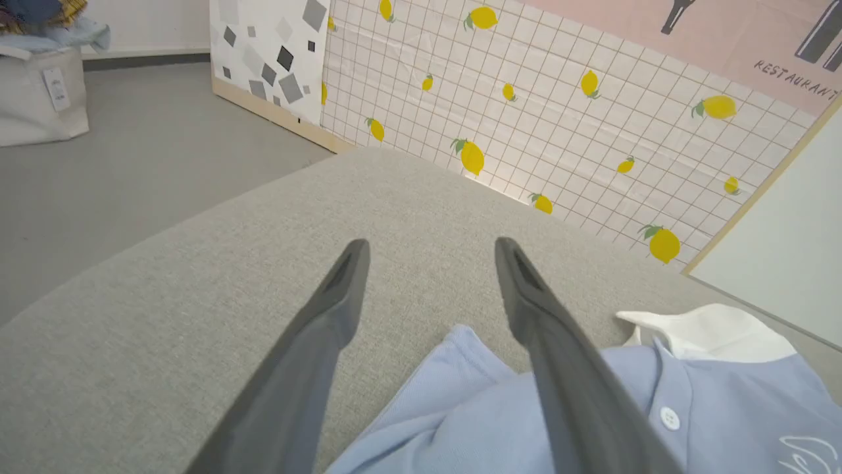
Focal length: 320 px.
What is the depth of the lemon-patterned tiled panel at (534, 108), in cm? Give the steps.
Physical size ≈ 120.9 cm
Edges: (331, 31), (753, 192)
Apparent size = √((753 - 331)² + (192 - 31)²) = 452 px
Depth = focal length × physical size / apparent size = 320 × 120.9 / 452 = 85.6 cm
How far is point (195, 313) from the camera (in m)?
0.218
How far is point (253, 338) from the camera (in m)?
0.212
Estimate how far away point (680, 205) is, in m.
0.807
